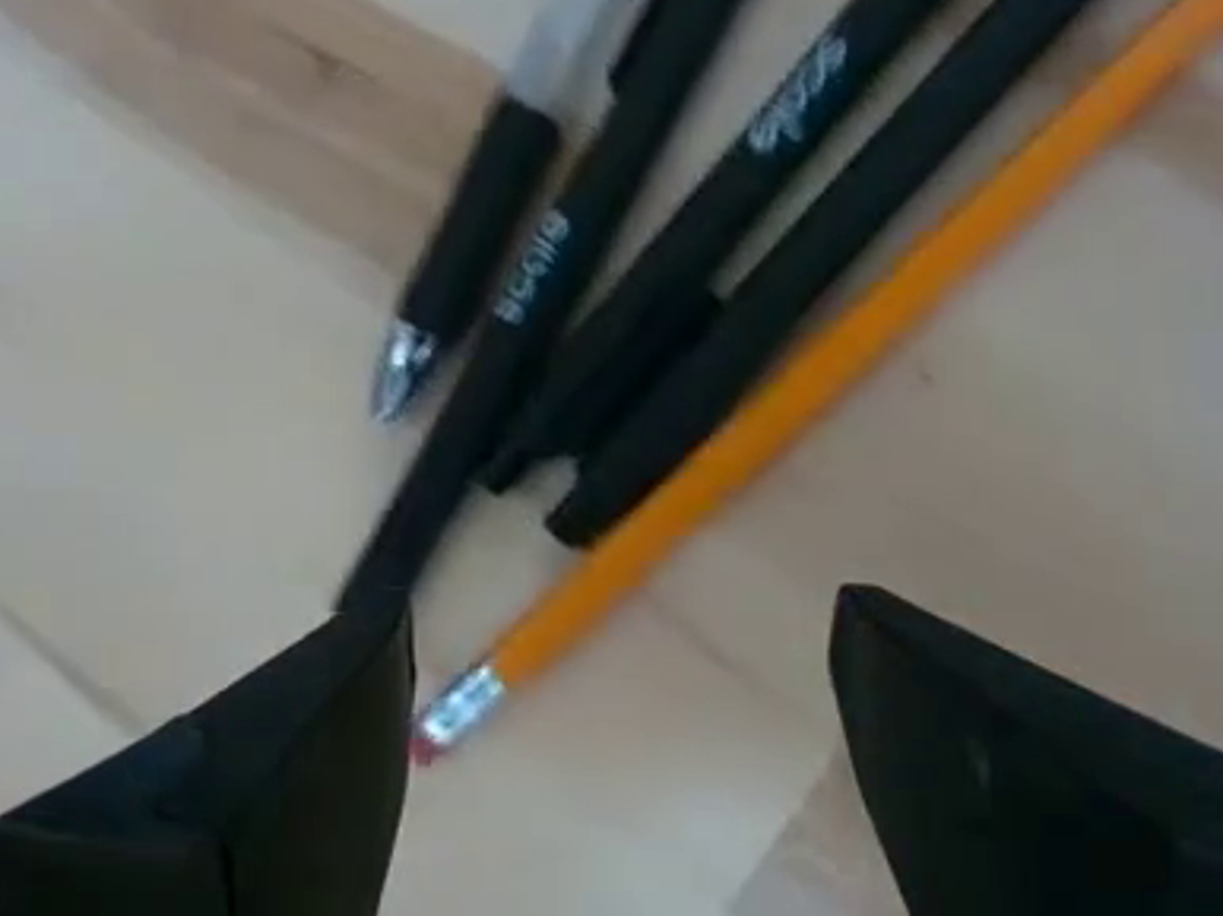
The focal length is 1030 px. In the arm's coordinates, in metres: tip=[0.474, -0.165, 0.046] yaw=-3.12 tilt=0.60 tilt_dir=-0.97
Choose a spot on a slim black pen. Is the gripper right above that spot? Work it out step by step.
Slim black pen: at (514, 150)
Going straight down, the gripper lands at: (717, 626)
Gap right in the image ≈ -0.027 m
Gap up in the image ≈ 0.074 m
Image right, in the arm's axes = (cos(yaw), sin(yaw)) = (cos(-3.12), sin(-3.12)) = (-1.000, -0.022)
Image up, in the arm's axes = (-sin(yaw), cos(yaw)) = (0.022, -1.000)
Move = gap right × image right + gap up × image up = -0.027 × (-1.000, -0.022) + 0.074 × (0.022, -1.000) = (0.029, -0.073) m
Target = tip + move = (0.474, -0.165) + (0.029, -0.073) = (0.503, -0.238) m
Distance to move = √(0.029² + (-0.073)²) = 0.079 m
Lined up (within 0.02 m)? 0.079 ≥ 0.02, so no
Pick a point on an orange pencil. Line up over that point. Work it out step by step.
Orange pencil: at (825, 369)
Going straight down, the gripper lands at: (717, 626)
Gap right in the image ≈ 0.018 m
Gap up in the image ≈ 0.036 m
Image right, in the arm's axes = (cos(yaw), sin(yaw)) = (cos(-3.12), sin(-3.12)) = (-1.000, -0.022)
Image up, in the arm's axes = (-sin(yaw), cos(yaw)) = (0.022, -1.000)
Move = gap right × image right + gap up × image up = 0.018 × (-1.000, -0.022) + 0.036 × (0.022, -1.000) = (-0.017, -0.036) m
Target = tip + move = (0.474, -0.165) + (-0.017, -0.036) = (0.457, -0.201) m
Distance to move = √((-0.017)² + (-0.036)²) = 0.040 m
Already lined up (within 0.02 m)? 0.040 ≥ 0.02, so no
